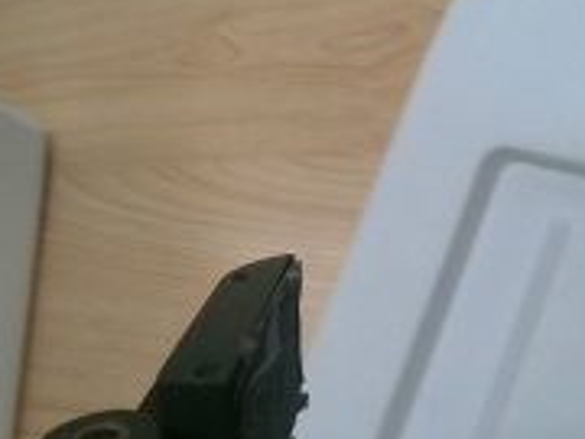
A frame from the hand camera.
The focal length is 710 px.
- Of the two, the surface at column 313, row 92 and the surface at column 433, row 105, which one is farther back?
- The surface at column 313, row 92
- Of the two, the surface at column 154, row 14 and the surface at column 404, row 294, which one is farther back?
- The surface at column 154, row 14
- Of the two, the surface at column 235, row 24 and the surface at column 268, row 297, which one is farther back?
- The surface at column 235, row 24
